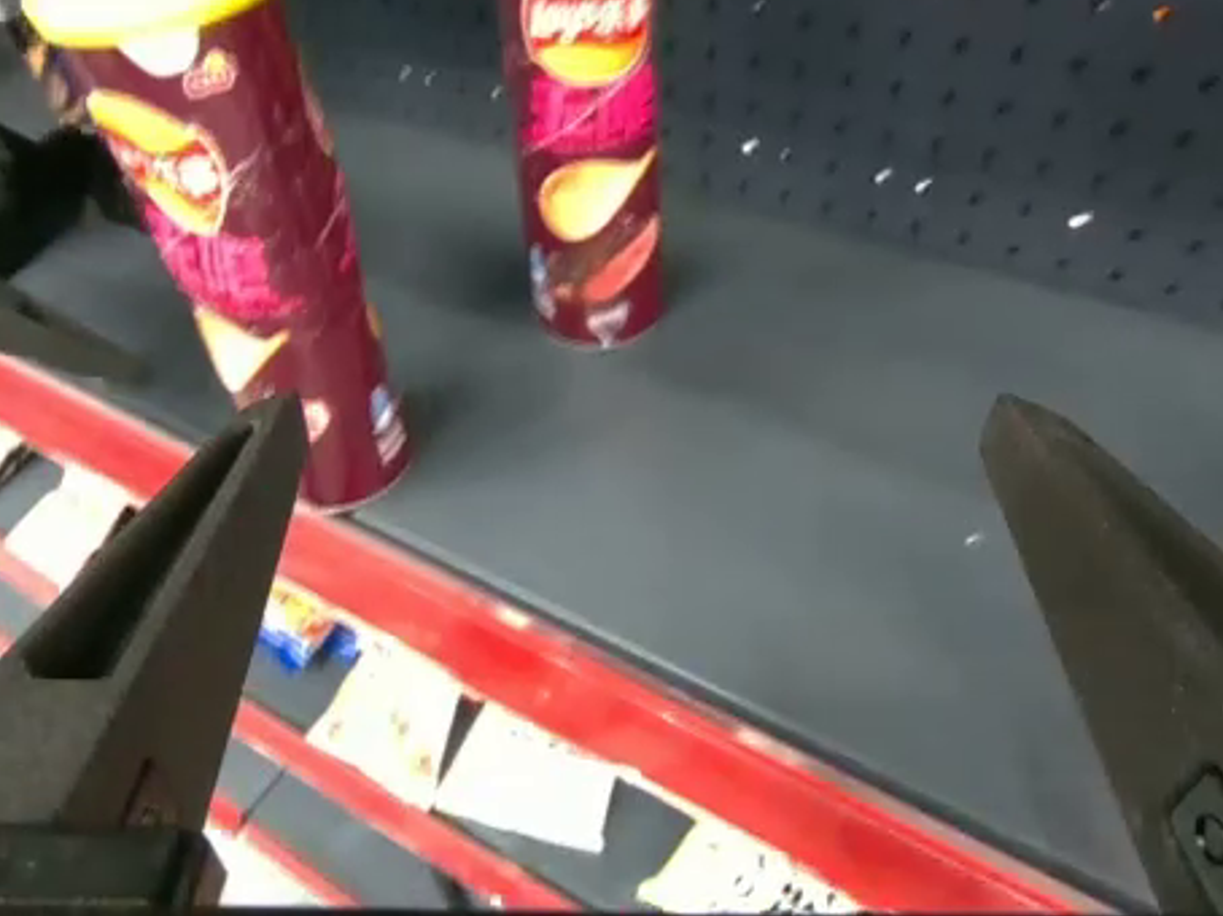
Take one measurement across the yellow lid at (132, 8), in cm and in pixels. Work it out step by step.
Actual size ≈ 6.0 cm
Edge pixels: (25, 8), (249, 8)
Apparent size = 249 - 25 = 224 px
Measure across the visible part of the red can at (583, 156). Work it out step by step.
Actual size ≈ 5.6 cm
Edge pixels: (520, 159), (655, 153)
Apparent size = sqrt((655 - 520)^2 + (159 - 153)^2) = 135 px
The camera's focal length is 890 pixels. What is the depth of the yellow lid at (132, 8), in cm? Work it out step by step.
Distance from the camera = focal length * actual size / apparent size = 890 * 6.0 / 224 = 23.8 cm
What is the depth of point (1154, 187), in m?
0.40
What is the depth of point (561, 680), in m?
0.33
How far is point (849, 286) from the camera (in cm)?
46.1
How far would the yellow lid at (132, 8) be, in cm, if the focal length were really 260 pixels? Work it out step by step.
Distance from the camera = focal length * actual size / apparent size = 260 * 6.0 / 224 = 7.0 cm
